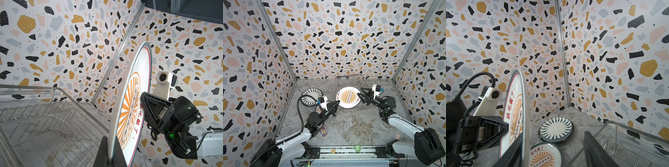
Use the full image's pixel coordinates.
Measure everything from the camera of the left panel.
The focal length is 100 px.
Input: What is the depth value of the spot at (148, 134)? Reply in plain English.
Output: The spot at (148, 134) sits 27.7in from the camera.
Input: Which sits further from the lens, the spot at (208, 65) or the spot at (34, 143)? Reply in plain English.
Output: Of the spot at (34, 143) and the spot at (208, 65), the more remote from the camera is the spot at (208, 65).
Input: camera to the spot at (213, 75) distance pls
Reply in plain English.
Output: The spot at (213, 75) sits 24.5in from the camera.
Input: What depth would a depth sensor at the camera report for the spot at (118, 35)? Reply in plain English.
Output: From the lens, the spot at (118, 35) is about 32.8in away.
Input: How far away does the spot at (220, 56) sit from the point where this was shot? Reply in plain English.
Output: The camera depth at the spot at (220, 56) is 24.7in.
